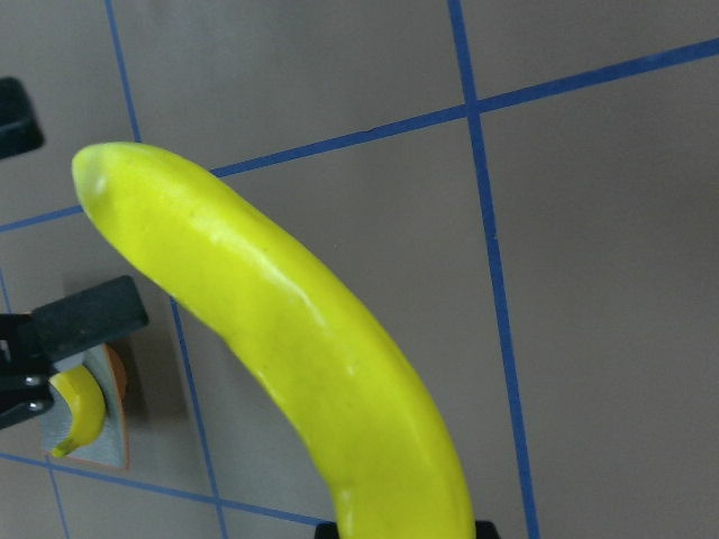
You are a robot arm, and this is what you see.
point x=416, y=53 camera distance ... 16.7 in
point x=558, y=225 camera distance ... 15.5 in
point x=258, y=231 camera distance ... 5.4 in
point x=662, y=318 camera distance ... 14.6 in
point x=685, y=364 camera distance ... 14.5 in
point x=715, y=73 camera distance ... 13.0 in
